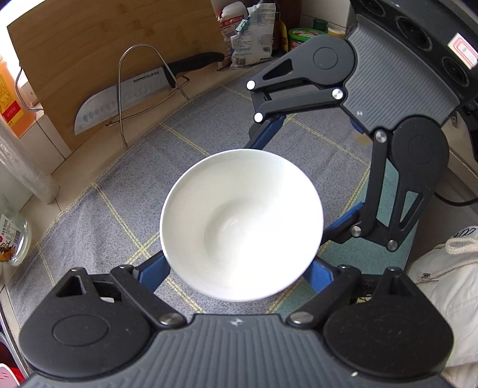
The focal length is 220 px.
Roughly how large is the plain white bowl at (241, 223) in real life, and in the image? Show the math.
Real size: about 10.2 cm
Edges: (159, 225), (323, 225)
Apparent size = 323 - 159 = 164 px
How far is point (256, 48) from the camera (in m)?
0.404
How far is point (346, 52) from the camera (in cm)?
10.5
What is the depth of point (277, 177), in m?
0.161
